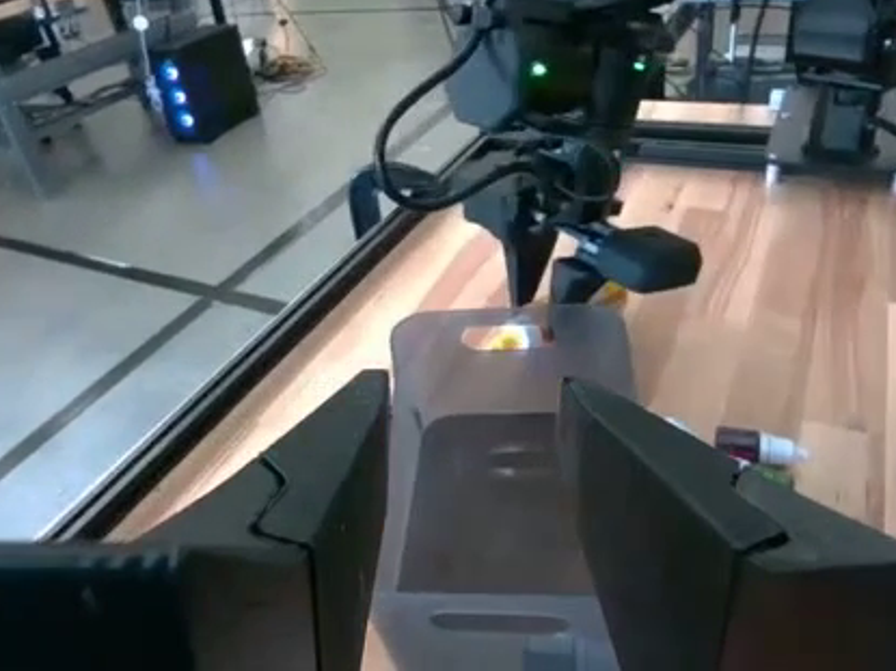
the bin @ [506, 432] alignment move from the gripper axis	right by 42 millimetres; down by 187 millimetres
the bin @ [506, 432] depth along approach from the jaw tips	297 millimetres
